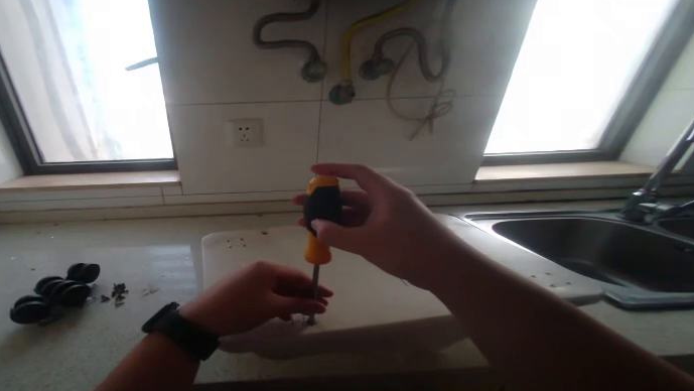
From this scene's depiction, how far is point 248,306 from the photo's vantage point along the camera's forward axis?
0.871ft

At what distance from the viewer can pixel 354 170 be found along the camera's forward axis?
27.6 centimetres

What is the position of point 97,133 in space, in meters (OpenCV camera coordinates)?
(-1.140, -0.398, 1.226)

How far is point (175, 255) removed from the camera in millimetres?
600

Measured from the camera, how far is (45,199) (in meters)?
0.693

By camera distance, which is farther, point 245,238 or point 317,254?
point 245,238

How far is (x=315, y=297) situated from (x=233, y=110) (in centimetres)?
62.3

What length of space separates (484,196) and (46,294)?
1.122 meters

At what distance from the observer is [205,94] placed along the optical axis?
0.684 m

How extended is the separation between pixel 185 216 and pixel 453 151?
2.477ft

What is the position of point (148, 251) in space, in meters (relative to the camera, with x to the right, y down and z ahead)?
(-0.435, 0.166, 0.605)

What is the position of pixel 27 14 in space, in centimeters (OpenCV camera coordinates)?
(-96.1, -75.0, 76.4)

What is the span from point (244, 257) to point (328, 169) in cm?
27.1

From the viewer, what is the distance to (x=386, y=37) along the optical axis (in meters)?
0.740

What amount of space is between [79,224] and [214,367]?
2.249 feet

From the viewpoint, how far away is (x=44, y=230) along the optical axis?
2.079 feet

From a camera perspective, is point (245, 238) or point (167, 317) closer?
point (167, 317)

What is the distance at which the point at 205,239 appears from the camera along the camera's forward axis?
1.602ft

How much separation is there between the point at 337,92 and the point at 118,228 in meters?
0.712

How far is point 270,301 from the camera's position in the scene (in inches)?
11.05
